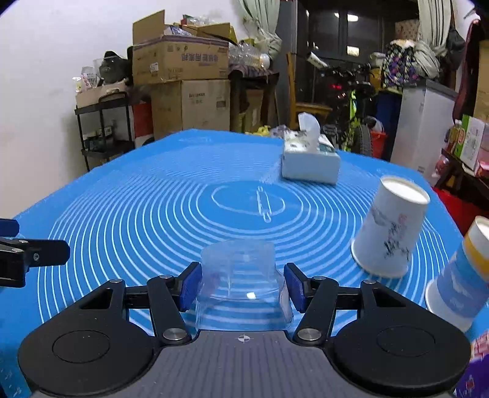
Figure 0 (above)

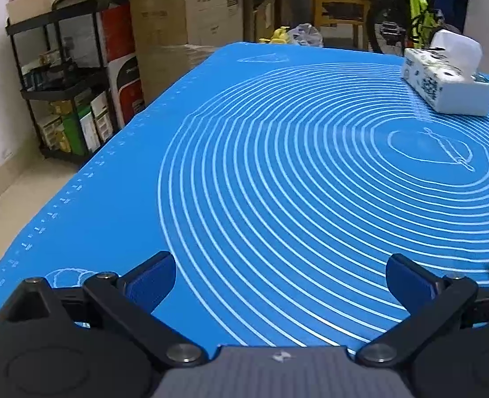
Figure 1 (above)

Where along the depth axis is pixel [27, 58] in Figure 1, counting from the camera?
Pixel [27, 58] in Figure 1 sits 94.5 centimeters from the camera.
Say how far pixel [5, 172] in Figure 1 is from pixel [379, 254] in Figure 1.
The vector from pixel [5, 172] in Figure 1 to pixel [379, 254] in Figure 1 has a length of 130.2 centimeters.
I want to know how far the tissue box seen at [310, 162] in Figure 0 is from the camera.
The range from the camera to the tissue box seen at [310, 162] in Figure 0 is 32.9 centimeters.
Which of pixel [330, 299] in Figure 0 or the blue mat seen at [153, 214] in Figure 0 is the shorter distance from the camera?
Of the two, pixel [330, 299] in Figure 0 and the blue mat seen at [153, 214] in Figure 0, the one nearest the camera is pixel [330, 299] in Figure 0.
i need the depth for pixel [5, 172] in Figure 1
From where the picture was taken, pixel [5, 172] in Figure 1 is about 102.0 centimeters away.
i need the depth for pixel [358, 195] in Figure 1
The z-distance from the camera to pixel [358, 195] in Figure 1 is 25.4 centimeters.
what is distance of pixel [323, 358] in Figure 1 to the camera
The image puts pixel [323, 358] in Figure 1 at a depth of 5.9 centimeters.
